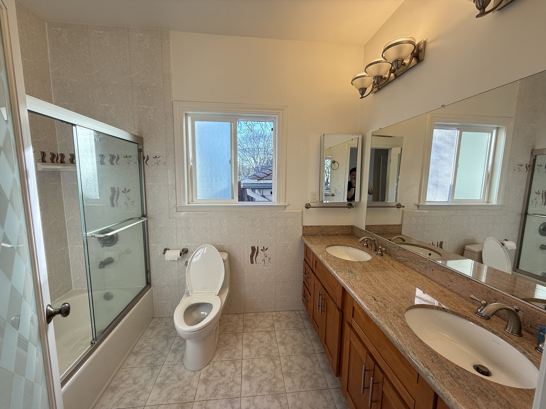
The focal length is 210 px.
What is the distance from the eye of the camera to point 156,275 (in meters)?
2.13

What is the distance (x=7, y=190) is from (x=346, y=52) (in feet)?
8.39

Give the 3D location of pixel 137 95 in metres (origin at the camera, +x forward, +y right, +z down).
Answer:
(1.92, -1.26, -1.01)

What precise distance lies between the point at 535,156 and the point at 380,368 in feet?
3.54

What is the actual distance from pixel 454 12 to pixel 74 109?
292 cm

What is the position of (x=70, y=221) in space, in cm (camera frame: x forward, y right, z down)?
(198, -195, 16)

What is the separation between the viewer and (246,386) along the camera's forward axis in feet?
4.77

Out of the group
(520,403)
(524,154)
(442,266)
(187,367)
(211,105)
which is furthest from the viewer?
(211,105)

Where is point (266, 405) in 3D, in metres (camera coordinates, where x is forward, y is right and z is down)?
(1.33, -0.04, 1.30)

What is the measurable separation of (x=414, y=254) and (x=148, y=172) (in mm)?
2358

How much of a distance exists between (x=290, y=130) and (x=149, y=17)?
1501 mm

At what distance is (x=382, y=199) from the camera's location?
1.80 meters

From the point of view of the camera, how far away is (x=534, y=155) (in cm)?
80

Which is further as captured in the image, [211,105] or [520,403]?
[211,105]

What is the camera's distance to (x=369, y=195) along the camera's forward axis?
1968 millimetres

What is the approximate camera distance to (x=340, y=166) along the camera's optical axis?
81.7 inches

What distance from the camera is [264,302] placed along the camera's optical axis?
7.43ft

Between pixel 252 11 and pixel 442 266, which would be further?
pixel 252 11

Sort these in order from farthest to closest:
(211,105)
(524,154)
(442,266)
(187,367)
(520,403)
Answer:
(211,105) > (187,367) > (442,266) > (524,154) > (520,403)

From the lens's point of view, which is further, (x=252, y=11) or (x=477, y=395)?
(x=252, y=11)

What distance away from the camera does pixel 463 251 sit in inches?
43.1

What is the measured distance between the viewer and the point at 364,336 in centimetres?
106

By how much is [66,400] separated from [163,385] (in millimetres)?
527
